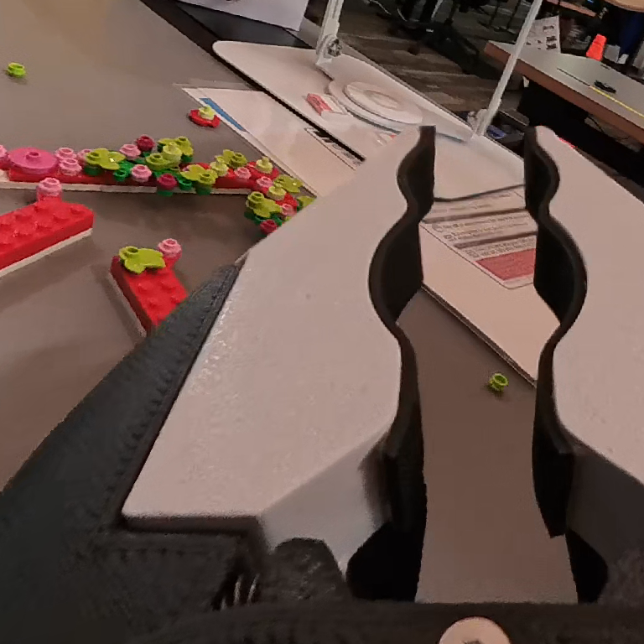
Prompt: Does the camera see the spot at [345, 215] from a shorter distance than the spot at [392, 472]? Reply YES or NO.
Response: NO.

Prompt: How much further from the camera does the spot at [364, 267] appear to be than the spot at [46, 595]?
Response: 2.5 cm.

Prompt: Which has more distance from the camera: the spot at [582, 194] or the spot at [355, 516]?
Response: The spot at [582, 194].

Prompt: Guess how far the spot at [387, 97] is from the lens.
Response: 50.1 cm.

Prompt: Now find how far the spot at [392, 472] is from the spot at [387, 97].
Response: 46.7 cm.

